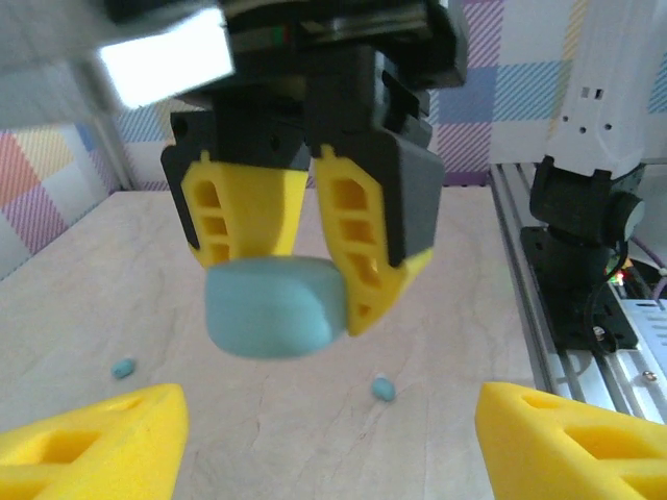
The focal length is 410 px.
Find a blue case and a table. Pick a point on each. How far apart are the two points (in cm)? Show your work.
Blue case: pixel (267, 313), depth ≈ 10.7 cm
Table: pixel (261, 448), depth ≈ 33.9 cm
Gap in the image plane ≈ 15.3 cm
Depth gap = 33.9 - 10.7 = 23.2 cm
Distance = √(gap in the image plane² + depth gap²) = √(15.3² + 23.2²) = 27.8 cm
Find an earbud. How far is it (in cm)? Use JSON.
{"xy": [383, 389], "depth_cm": 36.4}
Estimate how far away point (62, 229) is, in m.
0.730
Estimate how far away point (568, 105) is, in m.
0.344
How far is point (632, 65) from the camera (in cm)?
29.8
